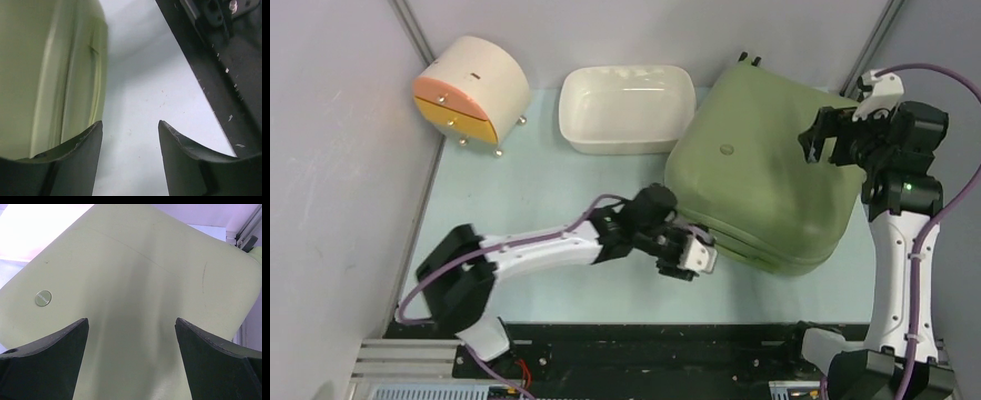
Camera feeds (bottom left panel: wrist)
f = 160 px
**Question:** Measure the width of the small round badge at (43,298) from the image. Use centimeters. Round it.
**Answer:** Probably around 3 cm.

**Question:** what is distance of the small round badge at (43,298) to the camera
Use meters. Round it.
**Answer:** Close to 0.26 m.

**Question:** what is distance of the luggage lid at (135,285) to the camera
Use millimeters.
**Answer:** Approximately 259 mm.

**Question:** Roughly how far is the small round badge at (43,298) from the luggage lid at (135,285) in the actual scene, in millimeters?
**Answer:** approx 149 mm

